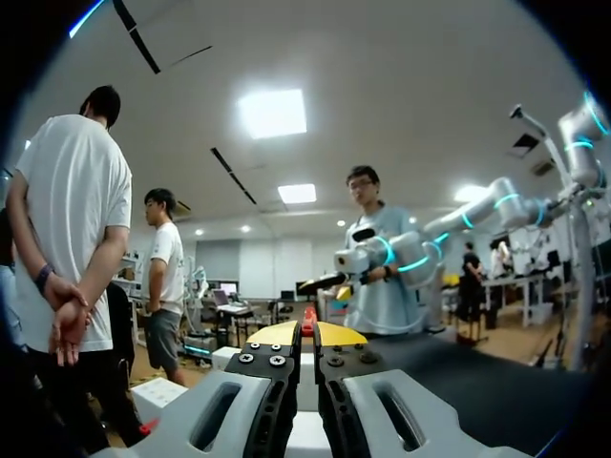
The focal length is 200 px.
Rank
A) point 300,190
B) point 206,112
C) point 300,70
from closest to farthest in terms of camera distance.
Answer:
point 300,70, point 206,112, point 300,190

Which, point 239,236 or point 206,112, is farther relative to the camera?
point 239,236

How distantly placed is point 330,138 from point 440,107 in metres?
1.340

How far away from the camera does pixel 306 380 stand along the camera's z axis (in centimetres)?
29.0

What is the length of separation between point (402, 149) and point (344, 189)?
130.8 cm

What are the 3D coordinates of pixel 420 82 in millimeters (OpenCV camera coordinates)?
(1013, -1403, 1243)

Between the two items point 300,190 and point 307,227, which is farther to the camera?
point 307,227

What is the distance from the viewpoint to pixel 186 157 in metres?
2.165

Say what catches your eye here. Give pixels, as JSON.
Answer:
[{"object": "red tape", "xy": [308, 320]}]

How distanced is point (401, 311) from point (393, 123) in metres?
1.961

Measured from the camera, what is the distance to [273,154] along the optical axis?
2.375 metres

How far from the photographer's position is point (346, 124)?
192.3cm

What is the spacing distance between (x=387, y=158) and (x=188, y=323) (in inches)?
139.47

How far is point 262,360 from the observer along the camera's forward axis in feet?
0.231

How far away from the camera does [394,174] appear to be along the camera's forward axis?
2.880m

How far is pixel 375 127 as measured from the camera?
1948 millimetres

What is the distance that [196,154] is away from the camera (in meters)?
2.129

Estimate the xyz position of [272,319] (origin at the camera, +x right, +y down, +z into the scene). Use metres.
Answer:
(-0.850, 1.909, 4.295)
